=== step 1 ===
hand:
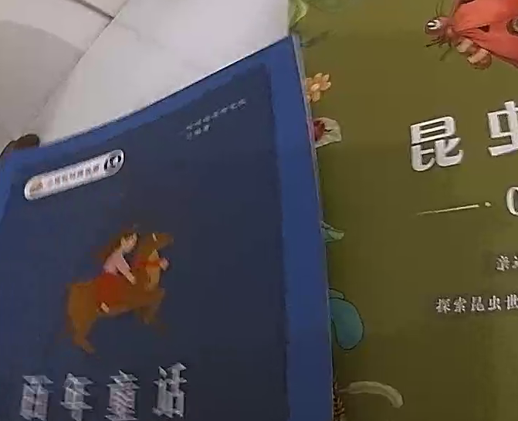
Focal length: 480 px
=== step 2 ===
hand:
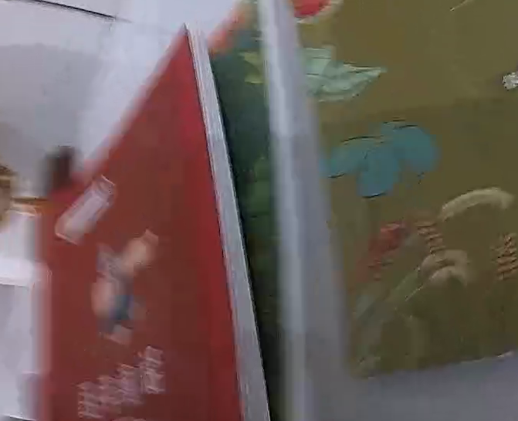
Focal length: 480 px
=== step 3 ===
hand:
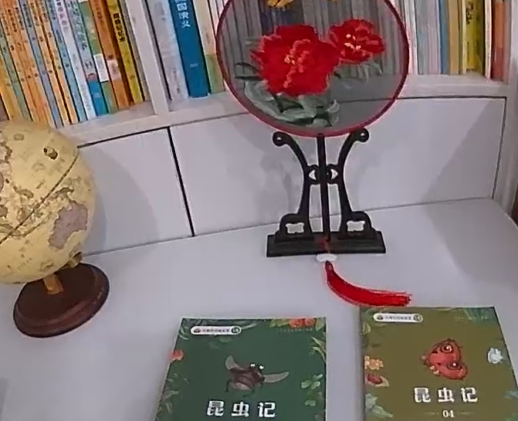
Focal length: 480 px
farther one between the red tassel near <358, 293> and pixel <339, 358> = red tassel near <358, 293>
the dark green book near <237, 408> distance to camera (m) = 0.429
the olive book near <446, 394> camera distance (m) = 0.421
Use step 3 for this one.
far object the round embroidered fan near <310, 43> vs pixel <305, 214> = pixel <305, 214>
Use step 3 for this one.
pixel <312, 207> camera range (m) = 0.639
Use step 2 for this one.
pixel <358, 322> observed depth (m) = 0.115
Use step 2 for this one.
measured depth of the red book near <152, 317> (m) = 0.161
